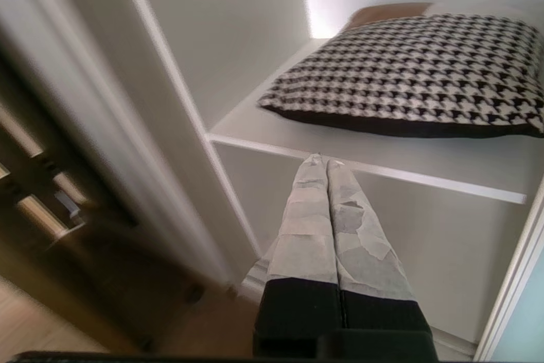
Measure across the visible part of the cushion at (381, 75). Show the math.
True span: about 38.3 cm
Opposite edges: (280, 75), (539, 75)
Span in the image = 539 - 280 = 259 px
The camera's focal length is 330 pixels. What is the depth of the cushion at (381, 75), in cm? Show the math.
Depth = focal length * true span / span in the image = 330 * 38.3 / 259 = 48.8 cm
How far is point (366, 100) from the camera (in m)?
0.493
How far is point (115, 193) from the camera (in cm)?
89.7
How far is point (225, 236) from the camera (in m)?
0.878
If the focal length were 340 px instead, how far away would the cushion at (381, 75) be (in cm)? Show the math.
Depth = focal length * true span / span in the image = 340 * 38.3 / 259 = 50.3 cm
